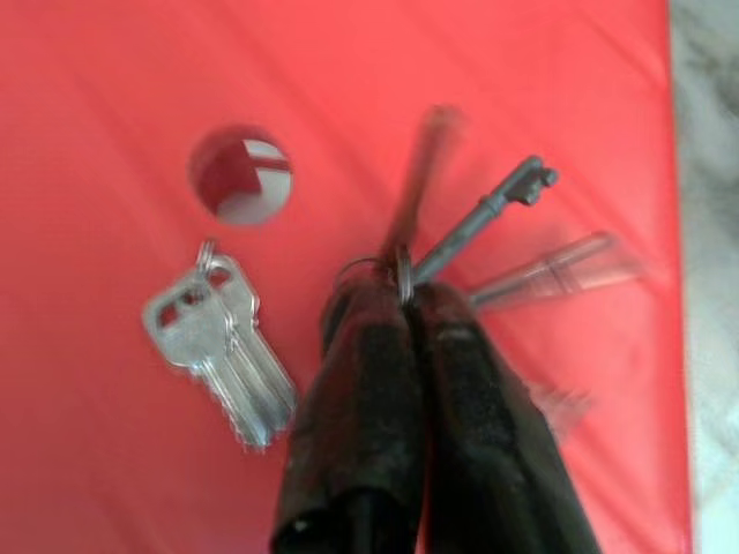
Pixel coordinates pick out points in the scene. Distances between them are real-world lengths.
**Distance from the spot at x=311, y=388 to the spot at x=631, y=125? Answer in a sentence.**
It's about 4.7 inches.

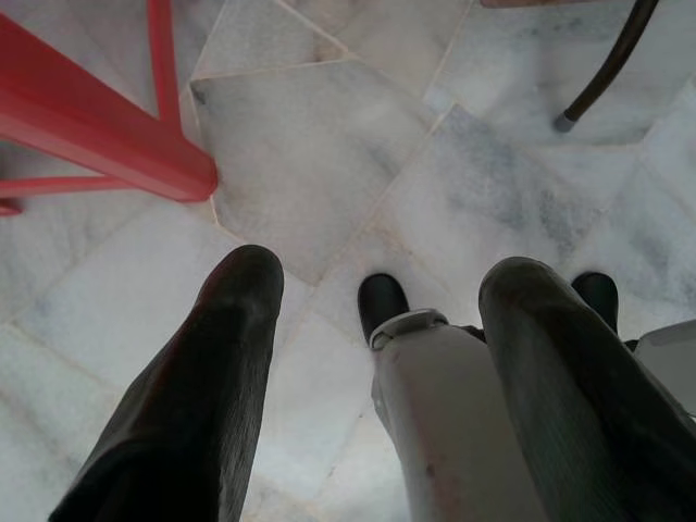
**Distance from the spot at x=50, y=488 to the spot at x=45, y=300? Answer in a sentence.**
It's about 11.2 inches.

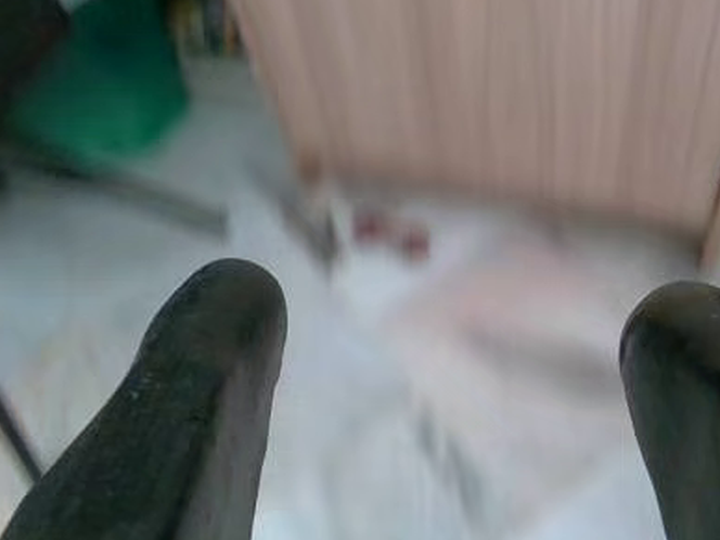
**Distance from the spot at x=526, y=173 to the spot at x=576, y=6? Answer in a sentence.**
It's about 9.3 inches.

